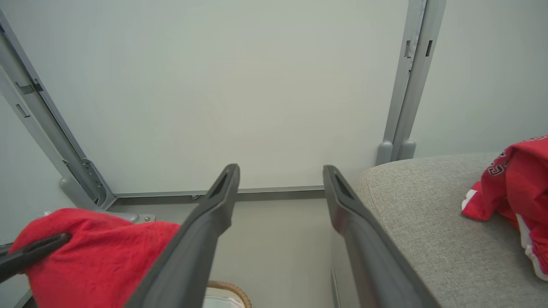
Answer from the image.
Along the viewing direction, how far away is the spot at (117,137)? Give it in cm.
=> 62.9 centimeters
What's the distance from my viewpoint to the spot at (302,152)? Give it in cm.
=> 63.4 centimeters
Find the real distance, not the image one, between the spot at (307,74) and the spot at (302,152). Give it in cm.
=> 22.4 centimeters
